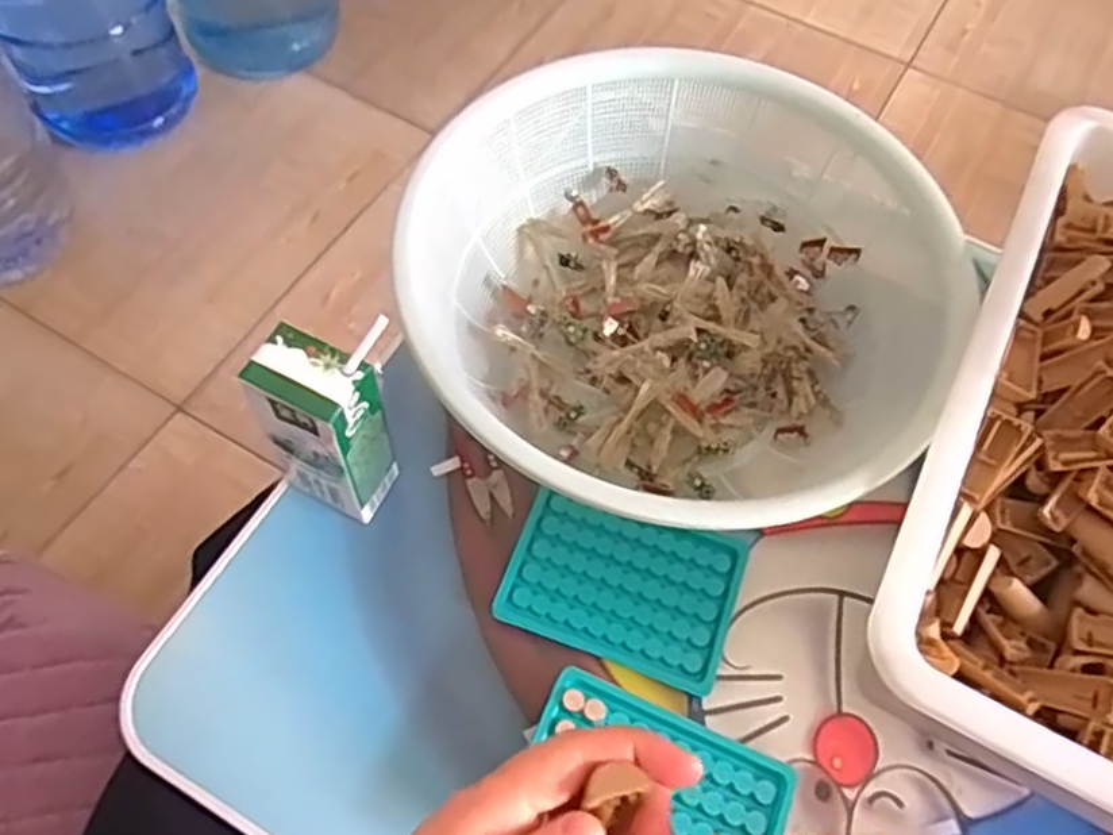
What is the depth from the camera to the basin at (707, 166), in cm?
53.8
